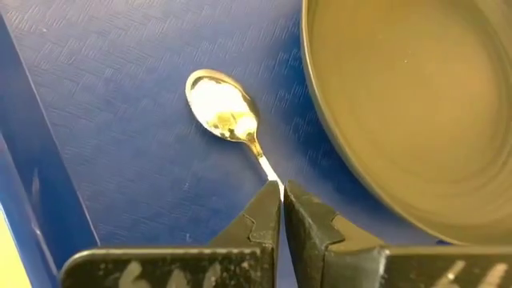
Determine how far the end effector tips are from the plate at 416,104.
That's about 146 mm.
